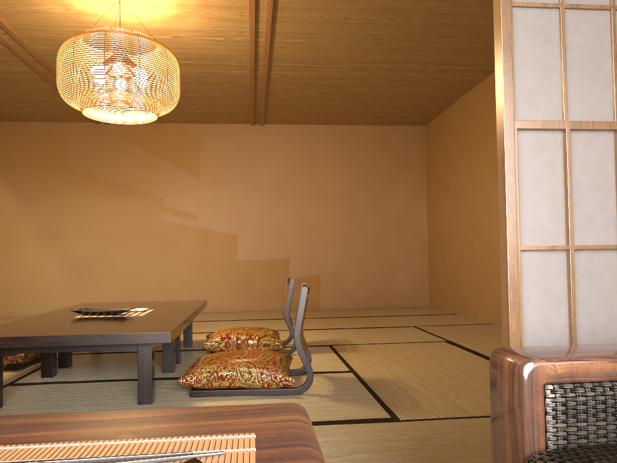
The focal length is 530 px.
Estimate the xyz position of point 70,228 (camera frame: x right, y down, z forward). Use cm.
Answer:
(-306, -18, 687)

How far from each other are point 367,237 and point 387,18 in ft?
11.8

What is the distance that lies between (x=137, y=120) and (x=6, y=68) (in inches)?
80.4

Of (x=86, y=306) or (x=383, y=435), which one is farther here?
(x=86, y=306)

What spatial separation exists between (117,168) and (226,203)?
58.3 inches

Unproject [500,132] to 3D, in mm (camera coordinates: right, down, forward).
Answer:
(461, -264, 1283)

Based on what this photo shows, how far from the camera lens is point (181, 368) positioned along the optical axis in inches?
134

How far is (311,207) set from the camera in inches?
283

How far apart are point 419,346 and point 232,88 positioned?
3.32m

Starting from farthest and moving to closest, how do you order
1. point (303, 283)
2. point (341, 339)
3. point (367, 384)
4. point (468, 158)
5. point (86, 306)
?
point (468, 158) > point (341, 339) > point (86, 306) > point (303, 283) > point (367, 384)

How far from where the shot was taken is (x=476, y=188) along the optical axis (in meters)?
5.74

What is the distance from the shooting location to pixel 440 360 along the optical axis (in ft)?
11.6

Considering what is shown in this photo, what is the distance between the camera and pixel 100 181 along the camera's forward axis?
692 centimetres

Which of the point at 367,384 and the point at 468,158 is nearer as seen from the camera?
the point at 367,384

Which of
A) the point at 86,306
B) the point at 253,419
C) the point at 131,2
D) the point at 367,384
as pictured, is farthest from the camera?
the point at 86,306

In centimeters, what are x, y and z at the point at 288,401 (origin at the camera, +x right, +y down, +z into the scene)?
(-10, 77, 258)

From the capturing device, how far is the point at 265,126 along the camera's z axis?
7170 millimetres

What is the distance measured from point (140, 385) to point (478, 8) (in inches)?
135

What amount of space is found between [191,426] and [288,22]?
156 inches

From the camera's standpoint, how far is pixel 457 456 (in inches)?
72.3

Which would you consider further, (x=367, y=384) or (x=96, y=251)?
(x=96, y=251)

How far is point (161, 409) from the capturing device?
68 cm

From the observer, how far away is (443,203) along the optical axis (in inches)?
264
